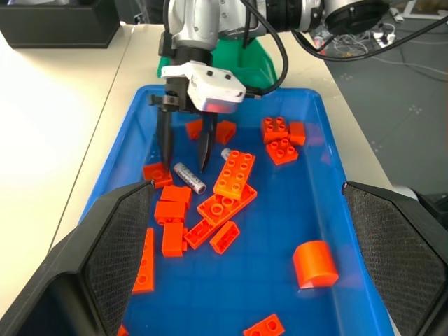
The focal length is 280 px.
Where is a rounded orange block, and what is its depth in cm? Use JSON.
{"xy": [315, 266], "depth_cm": 22.8}
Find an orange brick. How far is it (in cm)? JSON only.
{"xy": [231, 182], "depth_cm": 29.3}
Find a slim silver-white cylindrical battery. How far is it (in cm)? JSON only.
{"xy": [190, 178], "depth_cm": 30.5}
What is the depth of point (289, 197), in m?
0.305
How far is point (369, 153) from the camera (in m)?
0.359
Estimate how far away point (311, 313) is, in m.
0.231
